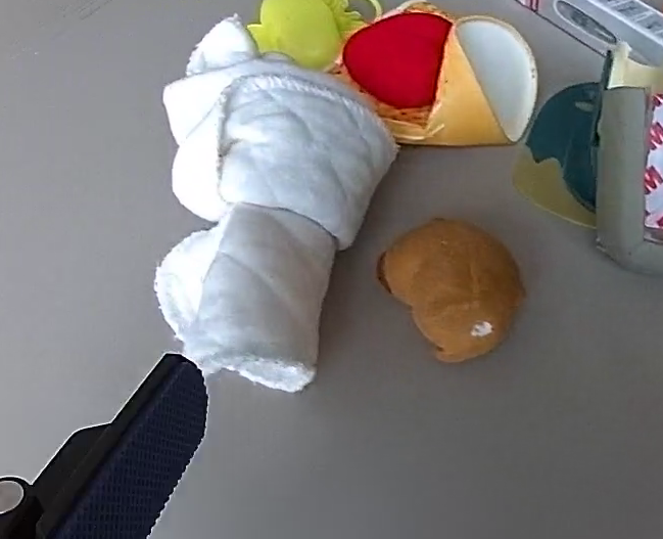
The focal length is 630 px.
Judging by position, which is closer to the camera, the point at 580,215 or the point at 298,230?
the point at 298,230

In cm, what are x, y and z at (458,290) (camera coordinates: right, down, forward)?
(3.5, 0.6, 17.2)

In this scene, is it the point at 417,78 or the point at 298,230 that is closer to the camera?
the point at 298,230

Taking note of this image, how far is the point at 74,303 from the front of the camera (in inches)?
8.63

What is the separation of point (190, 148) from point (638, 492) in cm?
16.7

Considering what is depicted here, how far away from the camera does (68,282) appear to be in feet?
0.740

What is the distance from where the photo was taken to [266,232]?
17.7 cm

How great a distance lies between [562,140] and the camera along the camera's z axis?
0.246 metres

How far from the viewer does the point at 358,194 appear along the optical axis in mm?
196

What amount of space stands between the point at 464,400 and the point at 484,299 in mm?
33

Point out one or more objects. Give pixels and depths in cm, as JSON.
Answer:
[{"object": "rolled white cloth", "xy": [258, 190], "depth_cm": 18.4}, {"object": "clutter mid-bench", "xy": [453, 288], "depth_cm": 17.3}]

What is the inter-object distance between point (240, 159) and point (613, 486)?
0.144 meters

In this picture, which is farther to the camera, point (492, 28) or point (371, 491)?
point (492, 28)

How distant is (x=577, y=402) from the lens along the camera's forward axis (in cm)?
17.6

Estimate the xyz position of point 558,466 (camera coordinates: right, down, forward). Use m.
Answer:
(0.062, 0.058, 0.165)

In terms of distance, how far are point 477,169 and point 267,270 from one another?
0.358ft

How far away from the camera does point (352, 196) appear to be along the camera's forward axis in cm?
19.4

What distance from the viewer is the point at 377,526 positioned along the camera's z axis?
162 millimetres
